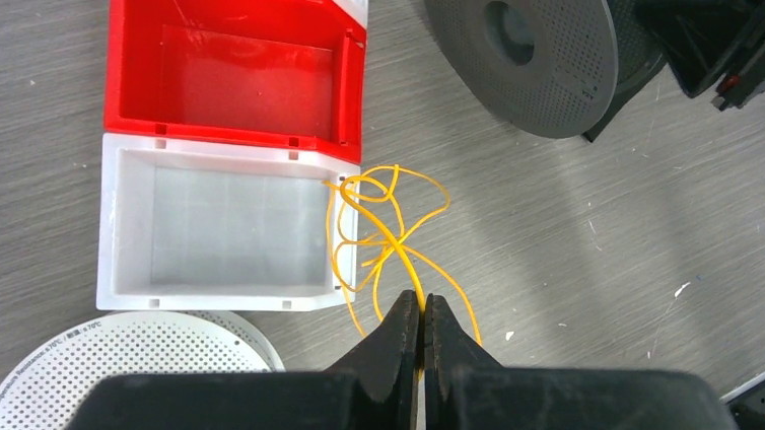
At its longest, the white box at <213, 228> measures roughly 6.7 inches.
The width across the white box at <213, 228> works out to 4.7 inches.
